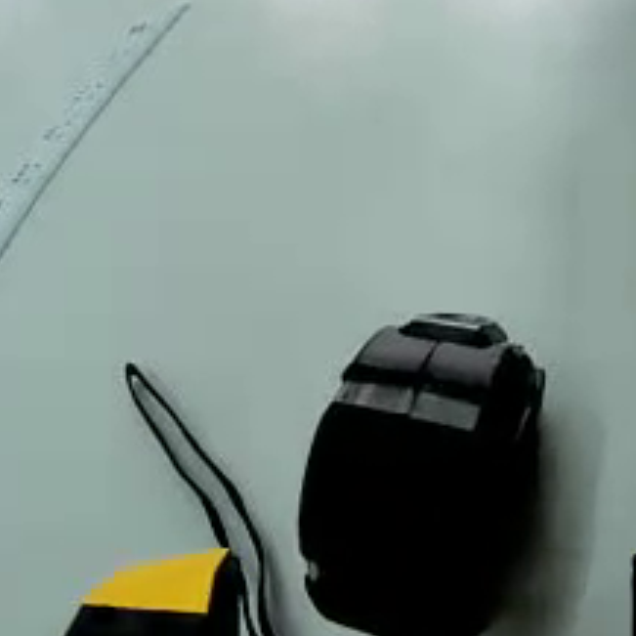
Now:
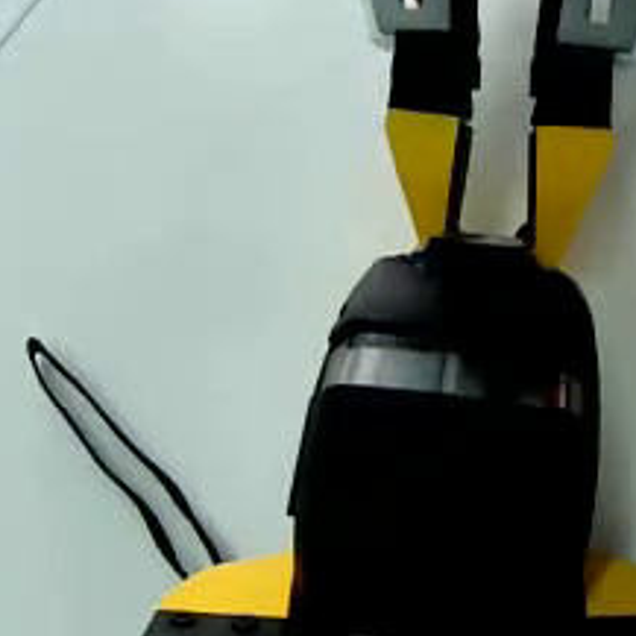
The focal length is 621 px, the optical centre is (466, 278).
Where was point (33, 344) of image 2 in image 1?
[130, 368]
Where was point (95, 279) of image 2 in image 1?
[186, 318]
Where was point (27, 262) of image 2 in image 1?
[129, 298]
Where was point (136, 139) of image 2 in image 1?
[227, 197]
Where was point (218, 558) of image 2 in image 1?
[264, 550]
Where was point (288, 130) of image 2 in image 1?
[356, 199]
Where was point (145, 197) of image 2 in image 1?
[232, 251]
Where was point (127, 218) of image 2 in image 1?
[216, 267]
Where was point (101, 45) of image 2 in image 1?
[199, 106]
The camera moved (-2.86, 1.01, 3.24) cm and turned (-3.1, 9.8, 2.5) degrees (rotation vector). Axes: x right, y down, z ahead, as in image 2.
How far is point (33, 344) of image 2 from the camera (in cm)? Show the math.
Same point in image 1: (130, 368)
Lens distortion: too large to triangulate
Estimated depth ≈ 17.7 cm
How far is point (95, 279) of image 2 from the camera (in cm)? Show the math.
Same point in image 1: (186, 318)
Lens distortion: too large to triangulate
Estimated depth ≈ 19.5 cm
